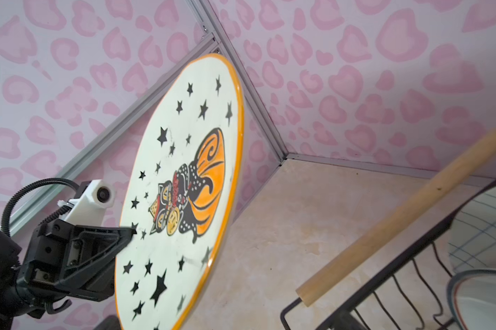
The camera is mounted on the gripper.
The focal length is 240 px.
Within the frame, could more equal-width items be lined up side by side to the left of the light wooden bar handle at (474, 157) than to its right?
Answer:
yes
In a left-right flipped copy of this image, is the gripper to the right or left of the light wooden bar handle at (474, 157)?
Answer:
right
